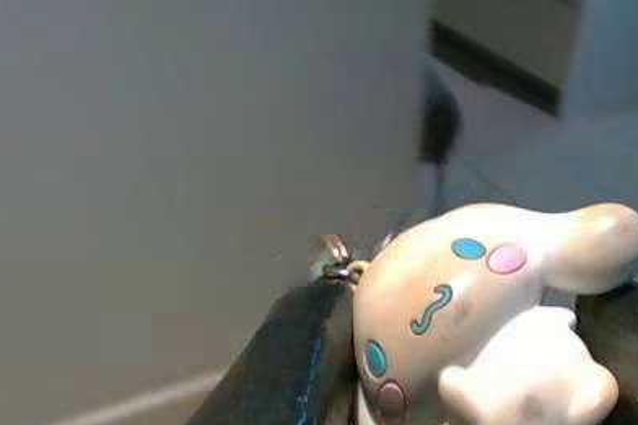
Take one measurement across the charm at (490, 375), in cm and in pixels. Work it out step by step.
Actual size ≈ 3.1 cm
Edge pixels: (360, 375), (611, 375)
Apparent size = 611 − 360 = 251 px
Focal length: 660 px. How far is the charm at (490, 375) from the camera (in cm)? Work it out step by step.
Depth = focal length × actual size / apparent size = 660 × 3.1 / 251 = 8.2 cm
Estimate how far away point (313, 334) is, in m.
0.078
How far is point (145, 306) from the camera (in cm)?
83.7
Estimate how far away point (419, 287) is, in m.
0.083
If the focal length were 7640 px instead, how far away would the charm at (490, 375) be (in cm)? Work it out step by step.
Depth = focal length × actual size / apparent size = 7640 × 3.1 / 251 = 94.4 cm
